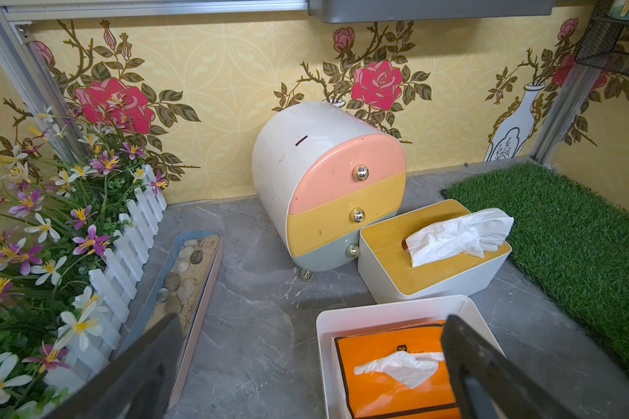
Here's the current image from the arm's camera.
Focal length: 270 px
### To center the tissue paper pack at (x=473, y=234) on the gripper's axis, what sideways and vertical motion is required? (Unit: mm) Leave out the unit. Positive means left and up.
-233, -146

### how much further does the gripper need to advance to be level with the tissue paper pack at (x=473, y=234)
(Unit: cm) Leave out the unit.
23.7

